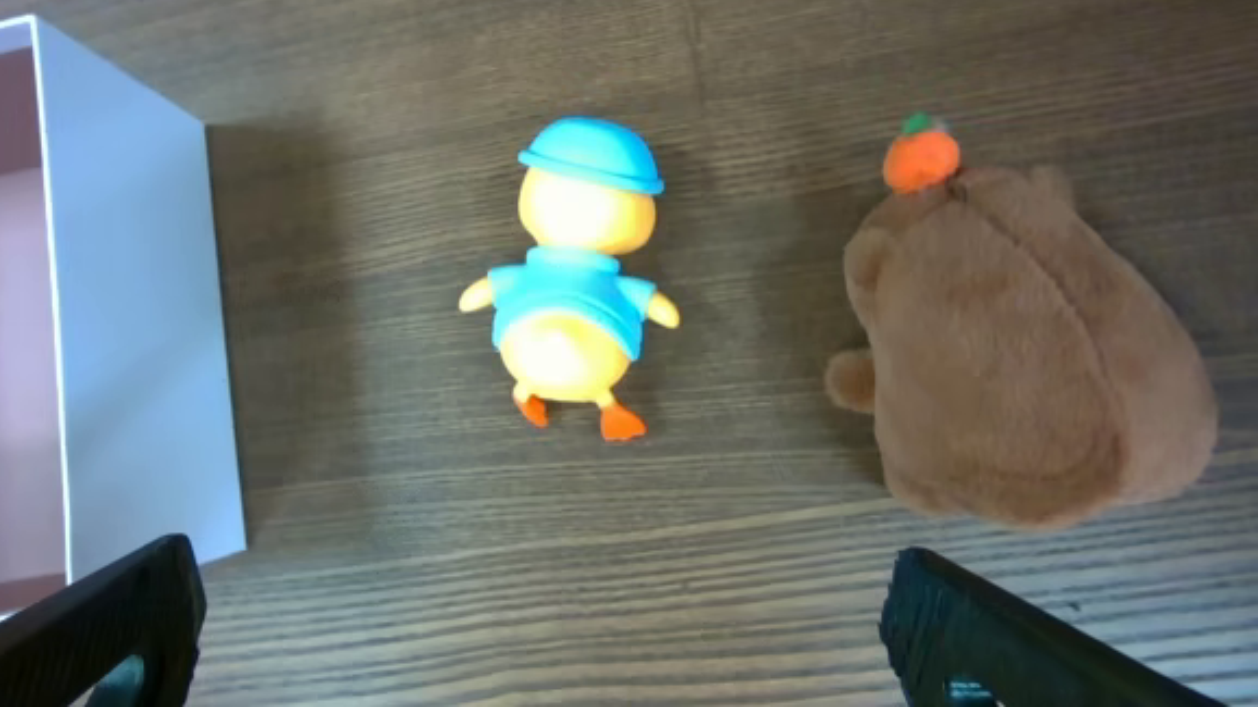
will need to grip the brown plush toy, how wide is it
Answer in a sentence.
=> The brown plush toy is roughly 11 cm across.
The length of the blue hat is what? Answer in a sentence.
=> The true length of the blue hat, not its pixel size, is 4 cm.
What's the z-distance of the duck from the camera? Answer in a sentence.
=> The duck lies at roughly 24 cm from the camera.
Which sits in front relative to the camera, the brown plush toy or the blue hat? Answer in a sentence.
=> In the comparison between the brown plush toy and the blue hat, the closer to the camera is the brown plush toy.
